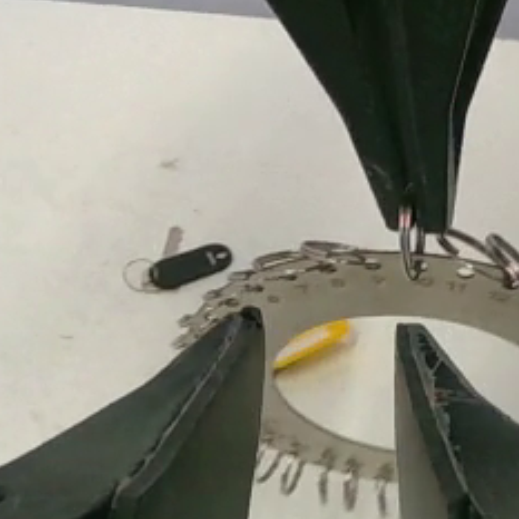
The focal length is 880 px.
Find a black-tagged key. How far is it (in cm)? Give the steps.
Position in the image: (177, 270)
Edges: (149, 281), (228, 250)
Size in the image = sqrt((228 - 149)^2 + (281 - 250)^2) = 85 px
Physical size: about 4.8 cm
Depth = focal length * physical size / size in the image = 880 * 4.8 / 85 = 49.7 cm
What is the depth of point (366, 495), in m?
0.40
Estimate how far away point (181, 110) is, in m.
0.61
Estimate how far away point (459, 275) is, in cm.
21.0
